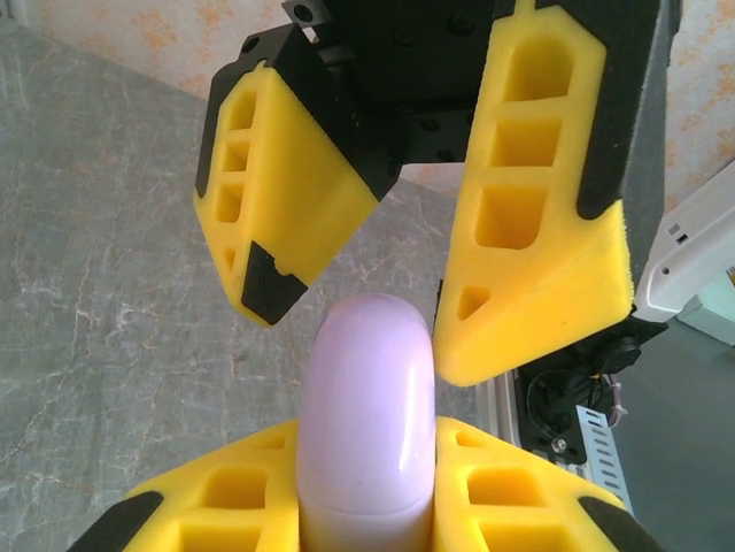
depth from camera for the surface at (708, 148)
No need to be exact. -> Close to 62 cm.
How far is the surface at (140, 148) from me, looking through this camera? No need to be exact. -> 50 cm, roughly.
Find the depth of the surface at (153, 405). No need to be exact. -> 33 cm, roughly.
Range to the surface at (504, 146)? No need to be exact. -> That's 8 cm.
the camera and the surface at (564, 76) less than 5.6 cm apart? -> No
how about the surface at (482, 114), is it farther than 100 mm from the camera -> No
